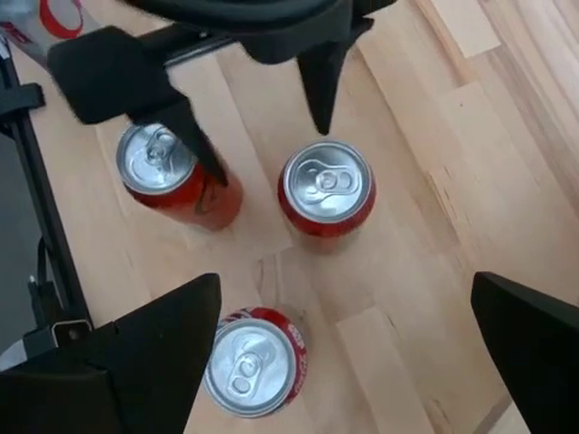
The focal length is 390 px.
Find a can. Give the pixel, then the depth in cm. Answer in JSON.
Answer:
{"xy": [250, 361], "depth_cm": 22.4}

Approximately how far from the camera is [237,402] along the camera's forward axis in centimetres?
21.9

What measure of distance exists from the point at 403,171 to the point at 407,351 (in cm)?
16.3

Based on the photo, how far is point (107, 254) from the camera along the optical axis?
1.227 ft

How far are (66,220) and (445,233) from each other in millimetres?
357

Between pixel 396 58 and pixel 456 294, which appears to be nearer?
pixel 456 294

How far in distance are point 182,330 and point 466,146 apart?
1.156 feet

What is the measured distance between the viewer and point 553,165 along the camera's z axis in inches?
13.90

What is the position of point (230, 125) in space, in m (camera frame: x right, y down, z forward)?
(-0.057, -0.089, 0.389)

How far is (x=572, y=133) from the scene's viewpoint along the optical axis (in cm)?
35.7

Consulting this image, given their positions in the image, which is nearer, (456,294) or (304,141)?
(456,294)

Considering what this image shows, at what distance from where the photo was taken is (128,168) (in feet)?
0.84

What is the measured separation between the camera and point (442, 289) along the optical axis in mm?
340

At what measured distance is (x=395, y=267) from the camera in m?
0.35

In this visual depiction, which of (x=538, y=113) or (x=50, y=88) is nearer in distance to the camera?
(x=538, y=113)

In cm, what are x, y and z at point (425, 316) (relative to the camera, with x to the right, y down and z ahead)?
(12.0, 8.8, 33.6)

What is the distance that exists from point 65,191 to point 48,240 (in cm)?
5.0

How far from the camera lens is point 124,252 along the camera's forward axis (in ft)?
1.22
